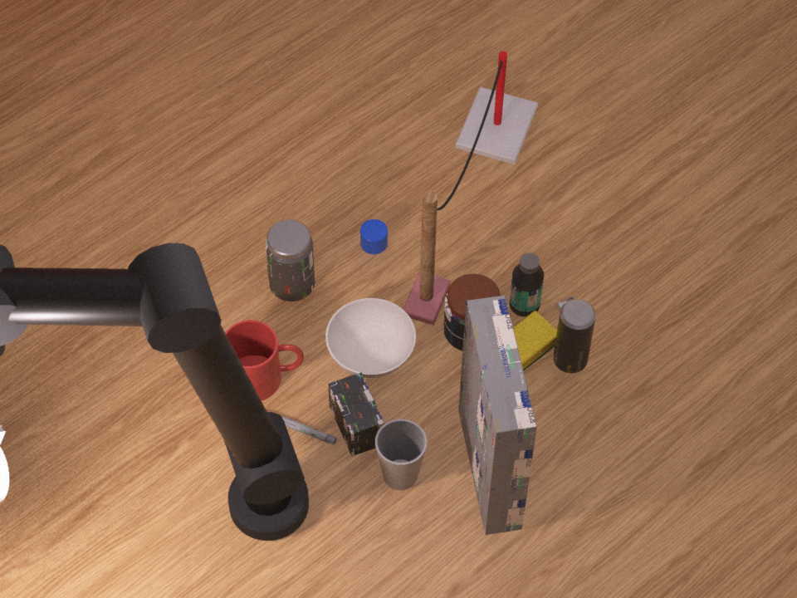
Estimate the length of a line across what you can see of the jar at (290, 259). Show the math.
Physical span: about 6.9 cm
Edges: (267, 262), (313, 258)
Span in the image = sqrt((313 - 267)^2 + (262 - 258)^2) = 46 px
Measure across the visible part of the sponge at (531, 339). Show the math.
Physical span: about 6.2 cm
Edges: (518, 323), (543, 354)
Span in the image = sqrt((543 - 518)^2 + (354 - 323)^2) = 40 px
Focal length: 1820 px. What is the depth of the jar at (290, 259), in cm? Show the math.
Depth = focal length * physical span / span in the image = 1820 * 6.9 / 46 = 273.0 cm
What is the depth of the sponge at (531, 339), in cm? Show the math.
Depth = focal length * physical span / span in the image = 1820 * 6.2 / 40 = 282.1 cm
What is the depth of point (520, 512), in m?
2.57
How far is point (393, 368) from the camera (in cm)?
271.3
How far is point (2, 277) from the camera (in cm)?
213.9
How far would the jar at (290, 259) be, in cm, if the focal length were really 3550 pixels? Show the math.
Depth = focal length * physical span / span in the image = 3550 * 6.9 / 46 = 532.5 cm
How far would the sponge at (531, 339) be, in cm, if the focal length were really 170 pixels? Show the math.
Depth = focal length * physical span / span in the image = 170 * 6.2 / 40 = 26.4 cm
